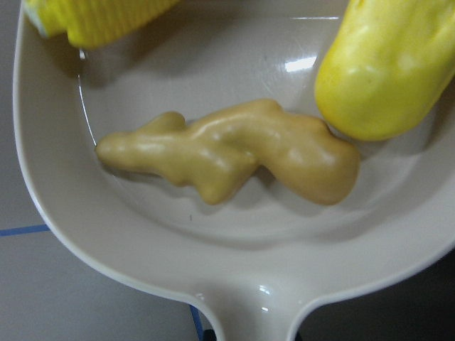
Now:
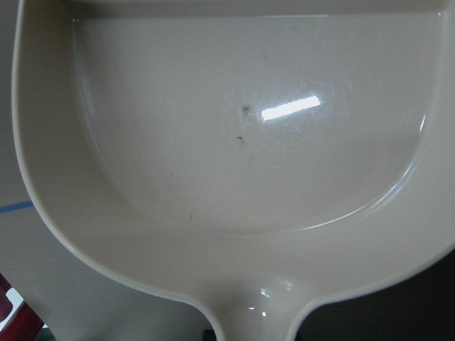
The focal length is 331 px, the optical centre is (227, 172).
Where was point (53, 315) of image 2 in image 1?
out of view
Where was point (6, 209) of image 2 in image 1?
out of view
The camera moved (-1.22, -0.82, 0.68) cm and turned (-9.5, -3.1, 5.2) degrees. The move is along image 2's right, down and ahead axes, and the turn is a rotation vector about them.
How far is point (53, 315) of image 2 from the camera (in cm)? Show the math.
Same point in image 1: out of view, so can't triangulate
Depth by eye: about 60.0 cm
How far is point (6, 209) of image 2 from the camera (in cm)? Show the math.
Same point in image 1: out of view, so can't triangulate
Depth by eye: about 48.6 cm
